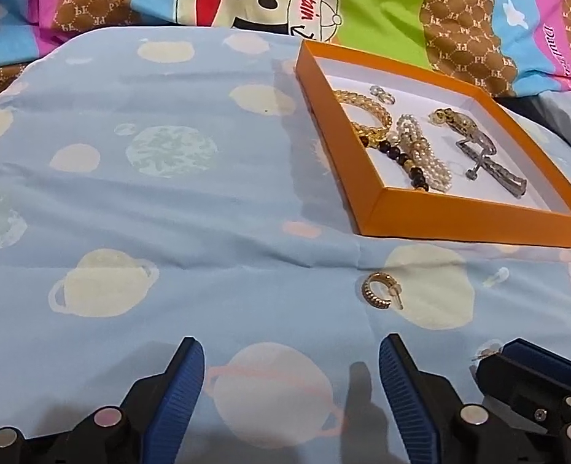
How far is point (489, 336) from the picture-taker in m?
0.162

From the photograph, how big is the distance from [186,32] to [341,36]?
0.210 meters

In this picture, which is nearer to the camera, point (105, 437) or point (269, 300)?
point (105, 437)

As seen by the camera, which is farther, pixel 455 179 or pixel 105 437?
pixel 455 179

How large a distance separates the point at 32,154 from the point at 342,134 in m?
0.180

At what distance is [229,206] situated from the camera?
0.599 ft

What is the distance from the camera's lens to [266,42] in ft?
1.165

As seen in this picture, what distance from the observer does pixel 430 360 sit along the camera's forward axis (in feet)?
0.483

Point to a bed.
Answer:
[179, 213]

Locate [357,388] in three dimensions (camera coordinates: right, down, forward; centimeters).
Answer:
(2.7, 5.9, 13.3)

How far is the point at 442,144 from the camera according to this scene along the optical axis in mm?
289

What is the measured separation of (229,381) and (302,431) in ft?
0.102

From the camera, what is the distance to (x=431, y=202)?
17.5cm

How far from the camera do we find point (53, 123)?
0.199 metres

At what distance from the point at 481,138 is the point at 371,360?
0.779ft

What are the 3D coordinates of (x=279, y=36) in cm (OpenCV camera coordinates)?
(-0.7, -21.3, 37.4)

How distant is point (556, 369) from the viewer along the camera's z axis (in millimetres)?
125

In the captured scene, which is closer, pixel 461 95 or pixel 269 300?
pixel 269 300
